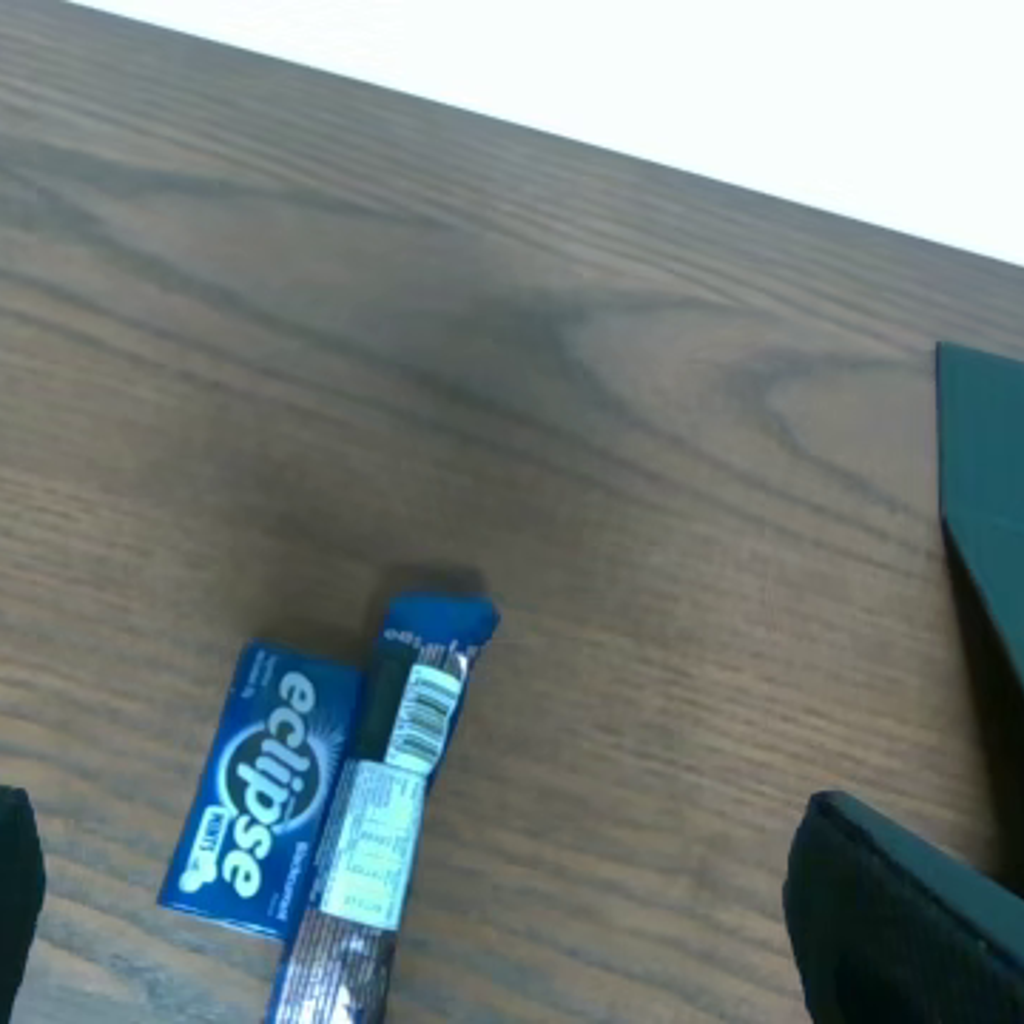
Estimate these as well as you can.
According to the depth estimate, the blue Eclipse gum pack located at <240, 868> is 24.9 cm from the camera.
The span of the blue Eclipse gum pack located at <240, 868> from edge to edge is 3.7 cm.
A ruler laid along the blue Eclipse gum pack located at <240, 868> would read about 7.5 cm.
